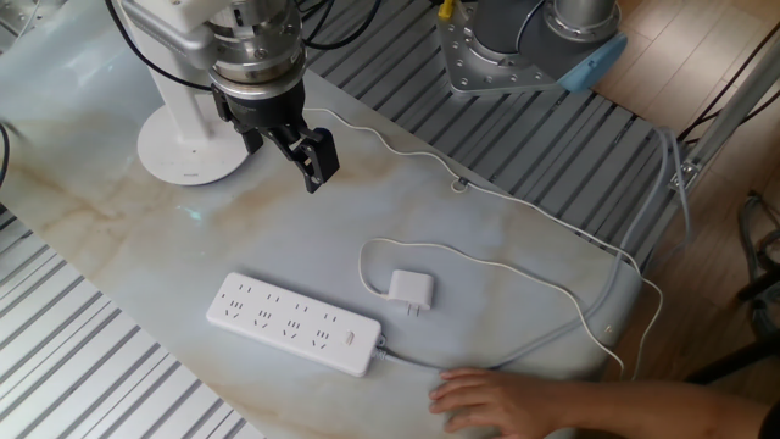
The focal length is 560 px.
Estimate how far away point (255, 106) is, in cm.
50.7
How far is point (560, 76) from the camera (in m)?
0.895
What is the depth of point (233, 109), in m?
0.527
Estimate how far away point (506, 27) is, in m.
0.929
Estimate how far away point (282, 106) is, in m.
0.517
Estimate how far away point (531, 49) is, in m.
0.911
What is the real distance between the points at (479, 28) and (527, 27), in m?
0.109
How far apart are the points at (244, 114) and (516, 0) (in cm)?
56.2
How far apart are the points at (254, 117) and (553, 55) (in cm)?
54.6
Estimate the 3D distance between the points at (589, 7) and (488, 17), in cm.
20.6
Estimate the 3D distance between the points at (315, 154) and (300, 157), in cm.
3.8
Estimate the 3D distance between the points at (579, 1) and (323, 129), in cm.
45.7
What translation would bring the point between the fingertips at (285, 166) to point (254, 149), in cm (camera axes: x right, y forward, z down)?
-3.8, 0.8, -2.1
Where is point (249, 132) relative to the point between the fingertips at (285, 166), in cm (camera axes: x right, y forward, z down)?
-3.8, -1.7, -3.7
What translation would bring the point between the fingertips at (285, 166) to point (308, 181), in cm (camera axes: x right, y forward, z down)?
3.3, -4.2, 2.0
